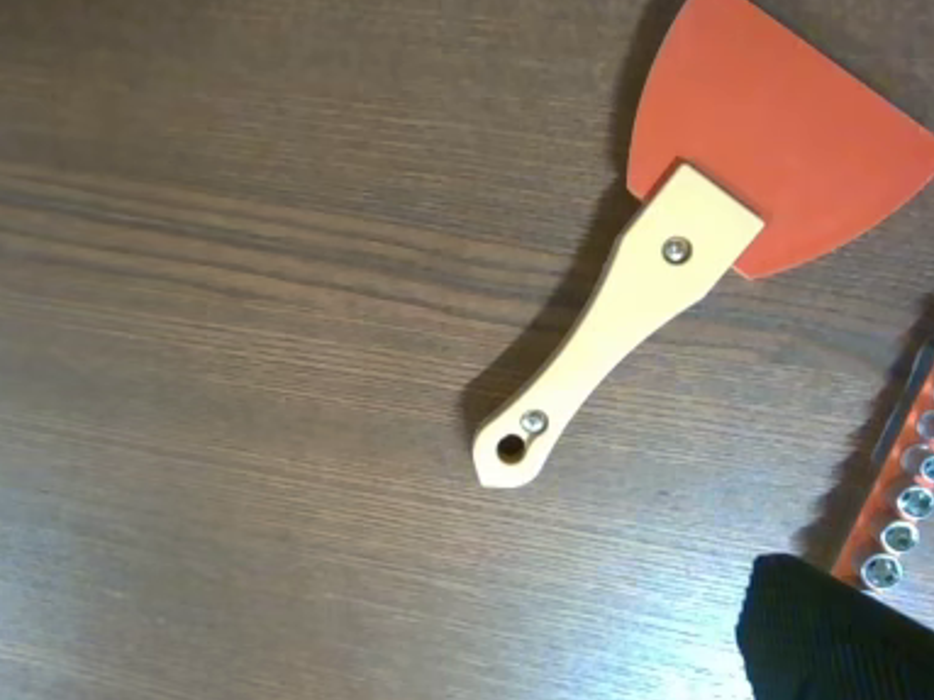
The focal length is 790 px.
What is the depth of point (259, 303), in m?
0.31
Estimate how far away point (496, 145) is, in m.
0.29
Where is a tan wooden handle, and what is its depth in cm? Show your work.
Location: (691, 230)
Edge pixels: (478, 475), (725, 193)
Apparent size = sqrt((725 - 478)^2 + (475 - 193)^2) = 375 px
Actual size: about 12.8 cm
Depth = focal length * actual size / apparent size = 790 * 12.8 / 375 = 27.0 cm
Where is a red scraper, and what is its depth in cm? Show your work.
Location: (779, 157)
Edge pixels: (526, 481), (831, 61)
Apparent size = sqrt((831 - 526)^2 + (481 - 61)^2) = 519 px
Actual size: about 17.3 cm
Depth = focal length * actual size / apparent size = 790 * 17.3 / 519 = 26.3 cm
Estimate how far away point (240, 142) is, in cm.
30.3
